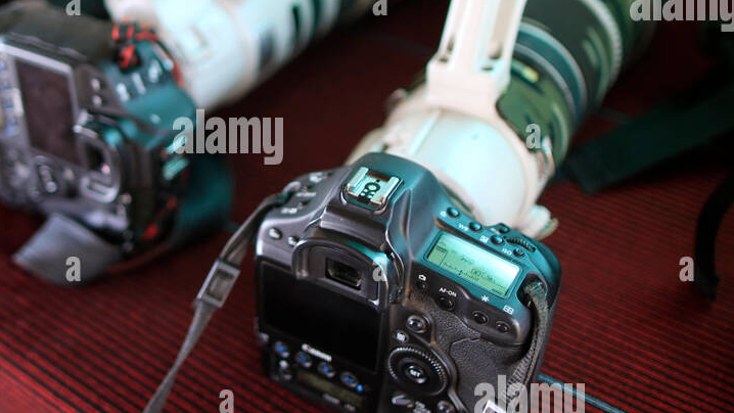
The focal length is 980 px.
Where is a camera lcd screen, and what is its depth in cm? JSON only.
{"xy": [320, 318], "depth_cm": 47.3}
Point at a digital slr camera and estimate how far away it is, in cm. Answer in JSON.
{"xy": [395, 301], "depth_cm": 43.6}
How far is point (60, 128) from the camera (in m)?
0.572
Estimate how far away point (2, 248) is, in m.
0.634
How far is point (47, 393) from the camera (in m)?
0.539
